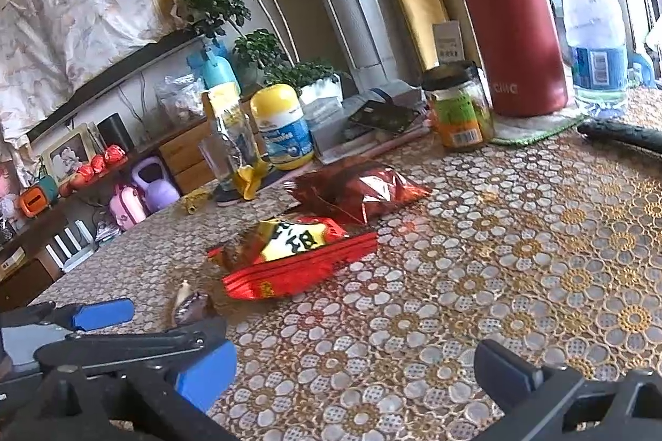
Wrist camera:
Query: Please estimate the real-world length of the red snack bag at pixel <283, 256>, taking its longest visible dimension.
Result: The object referred to as the red snack bag at pixel <283, 256> is roughly 89 mm long.
Query: Quick one: is the red snack bag at pixel <283, 256> under 100 mm wide? Write 1 for yes and 0 for no.
Result: 1
